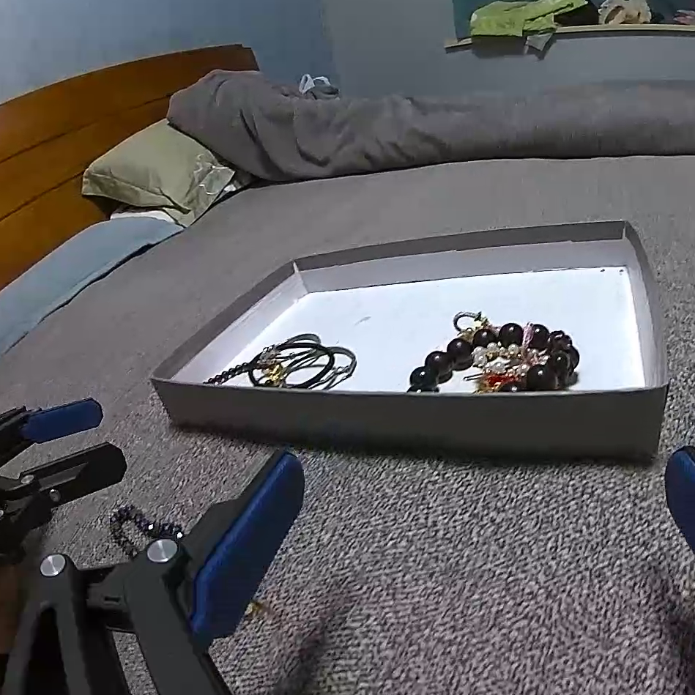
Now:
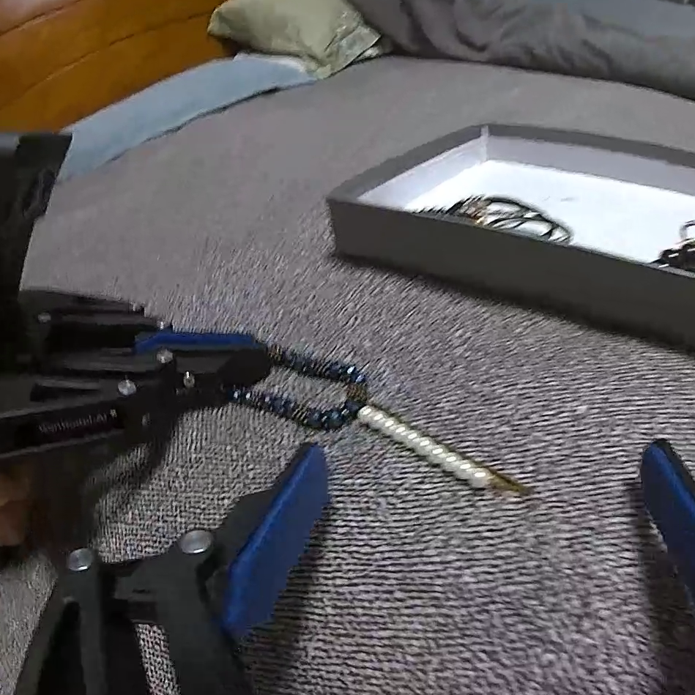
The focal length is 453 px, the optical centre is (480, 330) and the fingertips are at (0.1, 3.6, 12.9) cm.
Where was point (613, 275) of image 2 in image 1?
[362, 409]
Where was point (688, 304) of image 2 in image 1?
[433, 417]
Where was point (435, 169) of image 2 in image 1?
[248, 323]
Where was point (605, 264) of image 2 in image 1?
[353, 402]
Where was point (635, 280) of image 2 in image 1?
[380, 409]
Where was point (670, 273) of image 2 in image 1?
[409, 396]
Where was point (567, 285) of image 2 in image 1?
[333, 422]
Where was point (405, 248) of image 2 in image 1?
[215, 413]
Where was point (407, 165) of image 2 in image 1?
[221, 327]
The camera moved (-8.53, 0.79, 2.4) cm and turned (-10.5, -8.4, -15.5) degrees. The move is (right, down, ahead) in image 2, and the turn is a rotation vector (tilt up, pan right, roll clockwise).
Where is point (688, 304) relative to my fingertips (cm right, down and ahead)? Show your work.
Match in image 1: (433, 417)
Lens distortion: too large to triangulate
Estimated depth: about 16.2 cm
Right of the camera: about 8.1 cm
Down from the camera: about -1.0 cm
Offset = (right, down, depth) - fingertips = (8.1, -1.0, 16.2) - (0.1, 3.6, 12.9) = (8.0, -4.6, 3.3) cm
Between the fingers? no
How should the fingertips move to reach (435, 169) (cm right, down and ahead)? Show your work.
Match in image 1: (248, 323)
Lens distortion: too large to triangulate
Estimated depth: about 32.1 cm
Right of the camera: about -3.4 cm
Down from the camera: about -12.0 cm
Offset = (right, down, depth) - fingertips = (-3.4, -12.0, 32.1) - (0.1, 3.6, 12.9) = (-3.5, -15.6, 19.2) cm
Between the fingers? no
